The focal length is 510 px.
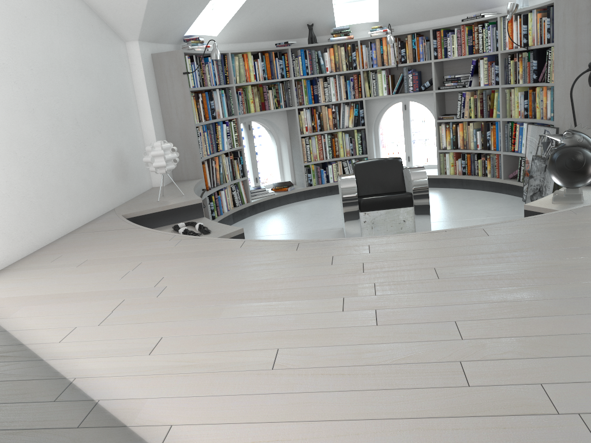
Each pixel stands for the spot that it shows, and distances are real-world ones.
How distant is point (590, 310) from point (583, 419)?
62cm

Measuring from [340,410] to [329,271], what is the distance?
1.06 m

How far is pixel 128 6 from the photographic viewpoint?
4468 millimetres

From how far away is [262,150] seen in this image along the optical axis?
88.5ft

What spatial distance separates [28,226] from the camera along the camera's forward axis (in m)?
3.38

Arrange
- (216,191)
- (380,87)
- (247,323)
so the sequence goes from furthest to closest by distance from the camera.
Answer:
(380,87), (216,191), (247,323)

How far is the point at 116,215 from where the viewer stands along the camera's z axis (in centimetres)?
424

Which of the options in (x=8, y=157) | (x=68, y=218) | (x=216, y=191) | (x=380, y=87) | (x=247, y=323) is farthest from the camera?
(x=380, y=87)

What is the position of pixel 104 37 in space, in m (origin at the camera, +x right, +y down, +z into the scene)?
(-1.73, -1.53, 4.64)

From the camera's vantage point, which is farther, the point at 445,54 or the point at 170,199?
the point at 445,54

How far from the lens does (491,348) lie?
5.28 ft

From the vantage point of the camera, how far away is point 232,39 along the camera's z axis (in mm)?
6489

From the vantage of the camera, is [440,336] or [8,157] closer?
[440,336]

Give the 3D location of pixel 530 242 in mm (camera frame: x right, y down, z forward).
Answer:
(1139, 176, 2477)

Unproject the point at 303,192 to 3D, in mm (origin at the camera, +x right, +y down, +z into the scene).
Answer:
(115, -190, 7055)

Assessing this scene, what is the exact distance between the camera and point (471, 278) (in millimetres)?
2144

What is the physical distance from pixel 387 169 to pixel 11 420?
169 inches

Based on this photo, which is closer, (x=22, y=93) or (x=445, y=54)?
(x=22, y=93)

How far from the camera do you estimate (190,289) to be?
2.41 m

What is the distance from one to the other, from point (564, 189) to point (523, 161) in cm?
215

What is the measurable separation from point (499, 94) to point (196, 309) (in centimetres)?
495

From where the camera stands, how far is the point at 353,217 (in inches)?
192

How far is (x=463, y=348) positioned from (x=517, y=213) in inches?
161
